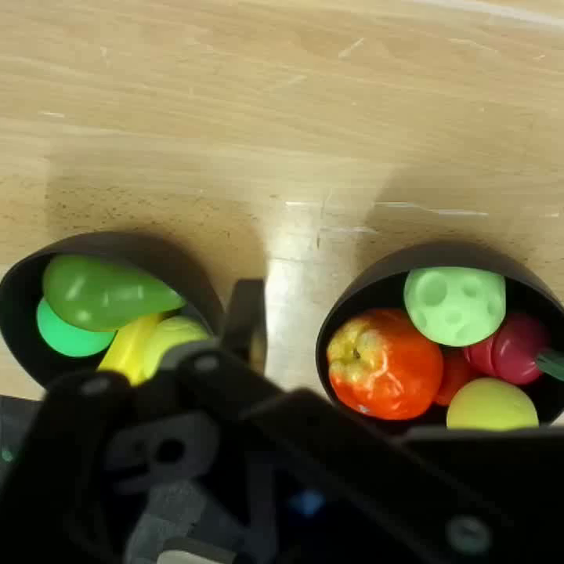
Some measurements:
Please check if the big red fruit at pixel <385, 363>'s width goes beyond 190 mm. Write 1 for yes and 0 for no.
0

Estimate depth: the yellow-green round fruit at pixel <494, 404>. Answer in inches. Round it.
15 in

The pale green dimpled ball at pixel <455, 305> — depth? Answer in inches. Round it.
14 in

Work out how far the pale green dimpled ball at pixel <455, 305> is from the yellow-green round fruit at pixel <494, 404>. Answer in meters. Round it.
0.07 m

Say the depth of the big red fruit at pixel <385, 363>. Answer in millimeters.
363 mm

